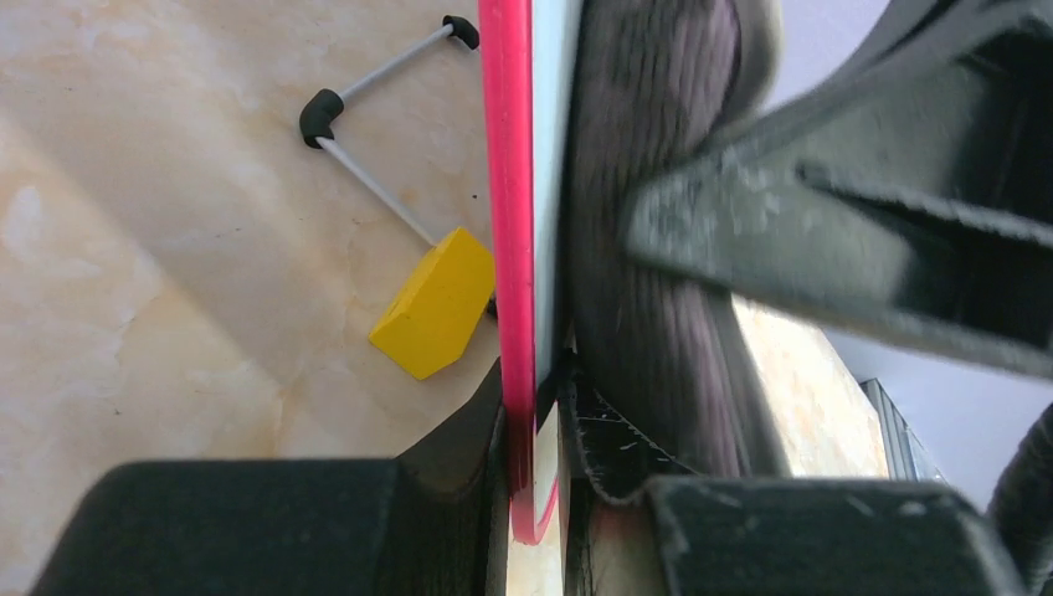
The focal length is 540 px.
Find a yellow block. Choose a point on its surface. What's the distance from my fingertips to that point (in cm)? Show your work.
Where the fingertips would meet: pixel (535, 367), depth ≈ 14.9 cm
Yellow block: pixel (422, 332), depth ≈ 18.3 cm
Forward = object depth - fingertip depth = 18.3 - 14.9 = 3.4 cm
Right of the fingertips ≈ -3.8 cm
Down from the fingertips ≈ -0.8 cm
Distance = sqrt(forward^2 + right^2 + down^2) = sqrt(3.4^2 + (-3.8)^2 + (-0.8)^2) = 5.2 cm
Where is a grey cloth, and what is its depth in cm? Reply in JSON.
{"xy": [663, 353], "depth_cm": 10.4}
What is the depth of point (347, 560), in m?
0.032
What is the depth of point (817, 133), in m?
0.098
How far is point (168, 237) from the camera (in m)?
0.150
